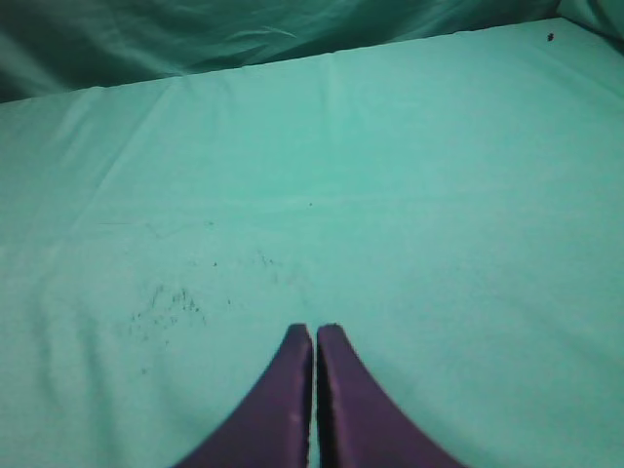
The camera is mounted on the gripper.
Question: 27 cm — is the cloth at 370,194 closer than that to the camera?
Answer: No.

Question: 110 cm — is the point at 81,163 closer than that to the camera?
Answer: Yes.

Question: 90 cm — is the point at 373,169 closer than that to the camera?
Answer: Yes.

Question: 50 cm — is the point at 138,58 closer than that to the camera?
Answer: No.

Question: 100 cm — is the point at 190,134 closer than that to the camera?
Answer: Yes.

